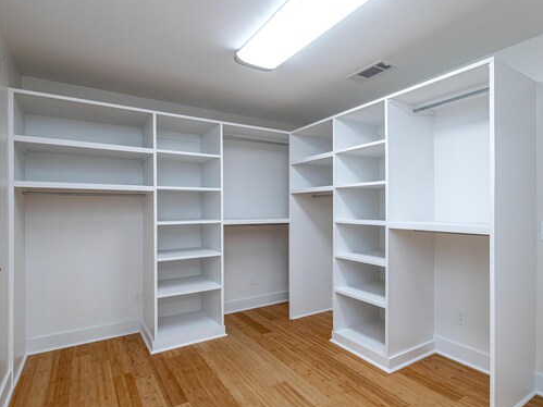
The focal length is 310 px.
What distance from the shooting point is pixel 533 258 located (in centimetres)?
206

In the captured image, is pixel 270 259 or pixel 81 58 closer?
pixel 81 58

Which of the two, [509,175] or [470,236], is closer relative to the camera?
[509,175]

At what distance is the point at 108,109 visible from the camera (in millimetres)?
2855

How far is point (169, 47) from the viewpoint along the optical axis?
7.87 feet

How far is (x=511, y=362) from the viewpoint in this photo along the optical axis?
1883 mm

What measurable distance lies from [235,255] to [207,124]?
1.63 meters

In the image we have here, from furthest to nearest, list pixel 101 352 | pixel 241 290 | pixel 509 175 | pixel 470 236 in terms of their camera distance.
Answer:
1. pixel 241 290
2. pixel 101 352
3. pixel 470 236
4. pixel 509 175

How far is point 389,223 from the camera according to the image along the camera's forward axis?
245 centimetres

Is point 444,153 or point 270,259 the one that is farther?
point 270,259

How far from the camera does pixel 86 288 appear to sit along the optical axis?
3.18 meters

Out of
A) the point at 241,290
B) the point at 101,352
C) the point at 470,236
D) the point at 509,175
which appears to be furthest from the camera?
the point at 241,290

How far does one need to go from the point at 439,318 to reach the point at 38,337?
363 cm

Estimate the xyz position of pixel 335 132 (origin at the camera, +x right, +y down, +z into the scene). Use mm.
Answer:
(632, -688, 3007)

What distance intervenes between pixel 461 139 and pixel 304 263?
209 centimetres

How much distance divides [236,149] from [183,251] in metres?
1.42

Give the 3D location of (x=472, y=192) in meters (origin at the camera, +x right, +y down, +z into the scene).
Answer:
(1.64, -0.09, 2.43)

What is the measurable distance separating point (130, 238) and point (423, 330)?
301 centimetres

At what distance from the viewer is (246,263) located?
4.03m

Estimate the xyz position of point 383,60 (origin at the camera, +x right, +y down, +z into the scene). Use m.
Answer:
(0.92, -1.16, 2.50)

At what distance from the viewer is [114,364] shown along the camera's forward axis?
2.72 m

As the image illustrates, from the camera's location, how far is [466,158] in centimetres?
247

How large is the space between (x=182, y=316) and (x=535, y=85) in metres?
3.82
